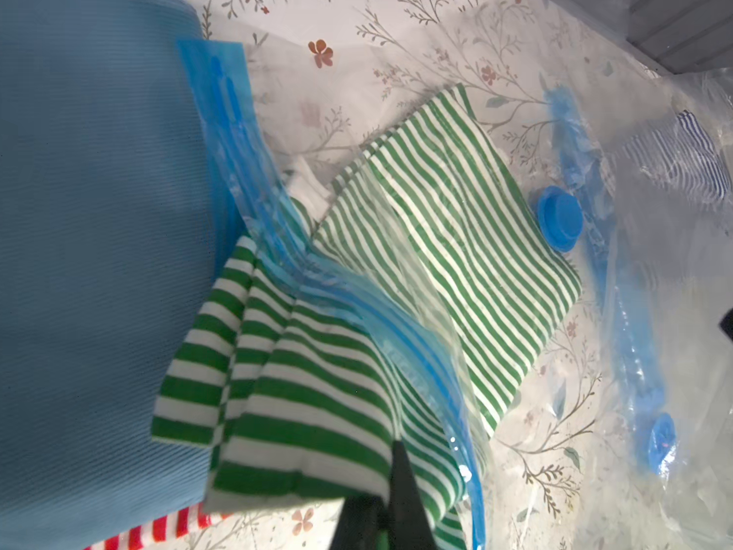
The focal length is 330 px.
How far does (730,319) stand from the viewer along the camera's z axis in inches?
7.04

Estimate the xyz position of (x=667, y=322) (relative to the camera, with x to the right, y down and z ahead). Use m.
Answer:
(0.330, 0.049, 0.350)

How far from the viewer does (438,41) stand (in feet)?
0.81

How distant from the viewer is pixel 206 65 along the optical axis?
0.467 feet

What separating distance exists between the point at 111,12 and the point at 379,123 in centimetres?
14.0

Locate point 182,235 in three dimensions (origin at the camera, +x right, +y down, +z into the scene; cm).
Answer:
(-7.0, -1.4, 12.9)

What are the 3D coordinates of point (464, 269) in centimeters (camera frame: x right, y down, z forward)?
(6.4, -0.3, 21.1)

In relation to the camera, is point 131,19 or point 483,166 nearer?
point 131,19

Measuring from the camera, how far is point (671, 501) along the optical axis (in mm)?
323

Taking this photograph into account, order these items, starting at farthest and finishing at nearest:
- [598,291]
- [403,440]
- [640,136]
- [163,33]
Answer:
[640,136] > [598,291] > [163,33] > [403,440]

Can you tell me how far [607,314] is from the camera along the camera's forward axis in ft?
1.01

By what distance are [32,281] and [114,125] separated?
0.06 m

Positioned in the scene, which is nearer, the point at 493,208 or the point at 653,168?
the point at 493,208

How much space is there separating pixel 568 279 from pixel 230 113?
254mm

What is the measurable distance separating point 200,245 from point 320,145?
0.326 ft

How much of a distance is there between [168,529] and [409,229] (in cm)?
17.4

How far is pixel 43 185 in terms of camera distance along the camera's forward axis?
0.358 feet

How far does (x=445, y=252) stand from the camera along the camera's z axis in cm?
20.5

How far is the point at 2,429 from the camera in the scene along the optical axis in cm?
9.9

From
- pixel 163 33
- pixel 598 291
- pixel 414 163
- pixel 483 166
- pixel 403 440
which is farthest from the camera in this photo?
pixel 598 291

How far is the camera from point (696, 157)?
0.42 meters

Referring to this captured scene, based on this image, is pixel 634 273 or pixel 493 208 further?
pixel 634 273

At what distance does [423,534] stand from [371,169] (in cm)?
17.4
